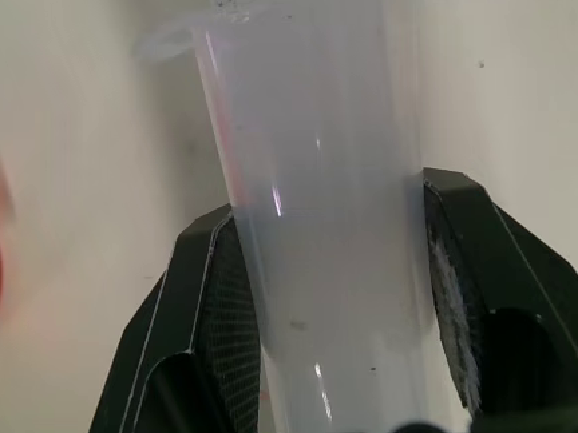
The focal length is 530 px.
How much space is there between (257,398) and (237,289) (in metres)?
0.017

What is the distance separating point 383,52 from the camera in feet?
0.248

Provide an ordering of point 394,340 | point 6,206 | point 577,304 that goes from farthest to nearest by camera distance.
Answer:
point 6,206 > point 394,340 > point 577,304

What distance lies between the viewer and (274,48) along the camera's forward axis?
0.244 ft

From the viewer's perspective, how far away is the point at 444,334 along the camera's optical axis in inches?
3.32

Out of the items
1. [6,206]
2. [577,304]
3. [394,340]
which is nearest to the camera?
[577,304]

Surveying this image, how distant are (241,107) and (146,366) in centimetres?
3.9

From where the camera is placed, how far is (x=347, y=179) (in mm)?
80

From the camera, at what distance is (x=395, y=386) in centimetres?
9.4

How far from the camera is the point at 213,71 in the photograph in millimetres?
79

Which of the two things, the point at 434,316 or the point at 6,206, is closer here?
the point at 434,316

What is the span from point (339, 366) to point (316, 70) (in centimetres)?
5.0

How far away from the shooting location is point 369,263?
85 millimetres

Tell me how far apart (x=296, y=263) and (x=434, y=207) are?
0.023 m

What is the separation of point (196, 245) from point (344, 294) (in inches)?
1.00

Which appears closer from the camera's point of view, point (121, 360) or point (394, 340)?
point (121, 360)

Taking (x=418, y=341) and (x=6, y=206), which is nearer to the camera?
(x=418, y=341)

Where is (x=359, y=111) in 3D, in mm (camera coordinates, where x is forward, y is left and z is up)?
(77, -10, 16)

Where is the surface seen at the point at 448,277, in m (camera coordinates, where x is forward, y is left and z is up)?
(0.077, -0.023, -0.009)

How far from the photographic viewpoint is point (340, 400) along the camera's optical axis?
9.3 cm

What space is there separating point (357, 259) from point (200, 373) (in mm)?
32

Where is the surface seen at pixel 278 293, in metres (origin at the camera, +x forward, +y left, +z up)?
(0.088, 0.002, -0.013)

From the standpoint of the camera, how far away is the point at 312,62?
0.075 m
